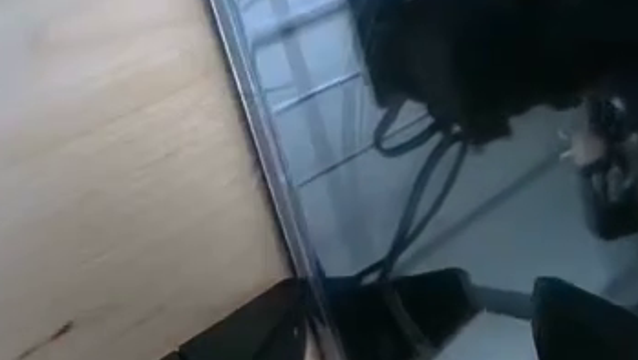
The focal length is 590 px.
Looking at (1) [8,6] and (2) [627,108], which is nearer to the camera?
(1) [8,6]

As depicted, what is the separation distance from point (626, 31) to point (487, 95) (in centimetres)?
4.8

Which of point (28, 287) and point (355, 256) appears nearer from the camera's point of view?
point (28, 287)

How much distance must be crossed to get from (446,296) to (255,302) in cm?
4.8

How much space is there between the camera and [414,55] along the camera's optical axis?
0.123 metres

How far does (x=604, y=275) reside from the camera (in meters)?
0.140

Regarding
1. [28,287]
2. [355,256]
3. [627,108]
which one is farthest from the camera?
[627,108]

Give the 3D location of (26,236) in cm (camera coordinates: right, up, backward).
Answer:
(-4.6, -0.9, -9.5)

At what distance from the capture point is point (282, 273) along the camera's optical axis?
4.38 inches

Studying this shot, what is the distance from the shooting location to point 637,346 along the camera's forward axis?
7.3 centimetres

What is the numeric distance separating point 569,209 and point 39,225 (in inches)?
4.38

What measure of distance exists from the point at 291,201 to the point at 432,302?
37mm

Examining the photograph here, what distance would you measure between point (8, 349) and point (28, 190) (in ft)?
0.082

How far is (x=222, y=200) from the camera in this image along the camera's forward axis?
0.108 metres

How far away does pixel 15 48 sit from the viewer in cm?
9.7

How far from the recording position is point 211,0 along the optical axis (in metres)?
0.109

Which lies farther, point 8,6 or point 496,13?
point 496,13

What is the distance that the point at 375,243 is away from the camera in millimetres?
117

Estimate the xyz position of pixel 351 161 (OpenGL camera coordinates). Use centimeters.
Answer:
(0.7, 0.3, -11.6)

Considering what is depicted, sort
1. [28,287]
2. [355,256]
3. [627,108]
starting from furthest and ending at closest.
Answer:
[627,108] → [355,256] → [28,287]

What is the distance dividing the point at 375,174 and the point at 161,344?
5.1cm

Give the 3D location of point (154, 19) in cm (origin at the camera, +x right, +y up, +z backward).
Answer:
(-2.9, 2.8, -10.5)

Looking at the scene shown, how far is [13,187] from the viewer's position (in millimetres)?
95
